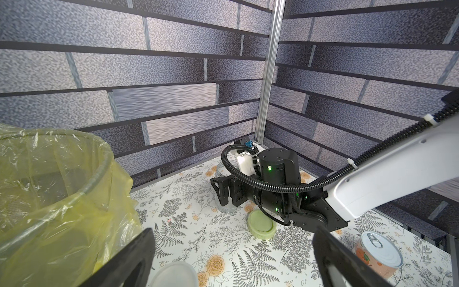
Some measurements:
Aligning the TCP with the green lid near (260, 224) requires a shift to the right.
Moving straight along its axis, the tool tip reaches the level of the green lid near (260, 224) after 24.1 centimetres.
